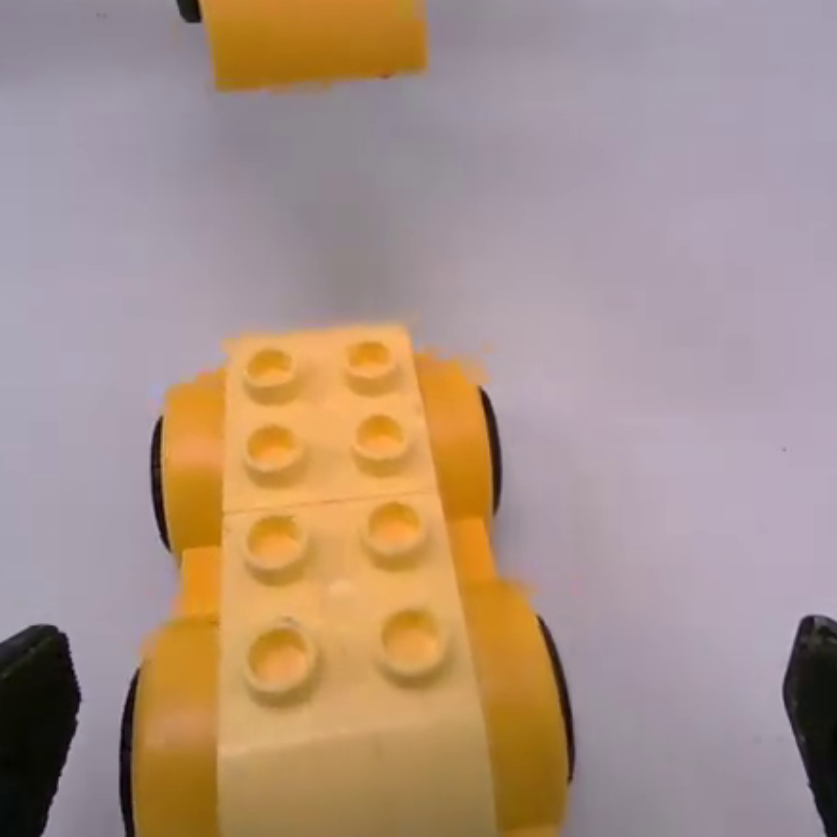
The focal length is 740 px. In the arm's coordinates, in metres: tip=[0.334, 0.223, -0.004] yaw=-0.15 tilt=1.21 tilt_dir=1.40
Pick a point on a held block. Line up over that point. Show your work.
Held block: at (312, 8)
Going straight down, the gripper lands at: (429, 663)
Error right in the picture ≈ -0.020 m
Error up in the picture ≈ 0.078 m
Picture right, in the arm's axes = (cos(yaw), sin(yaw)) = (cos(-0.15), sin(-0.15)) = (0.989, -0.149)
Picture up, in the arm's axes = (-sin(yaw), cos(yaw)) = (0.149, 0.989)
Move = error right × picture right + error up × picture up = -0.020 × (0.989, -0.149) + 0.078 × (0.149, 0.989) = (-0.008, 0.080) m
New position = tip + move = (0.334, 0.223) + (-0.008, 0.080) = (0.326, 0.303) m
Length of the move = √((-0.008)² + 0.080²) = 0.080 m
Lined up already (within 0.02 m)? 0.080 ≥ 0.02, so no
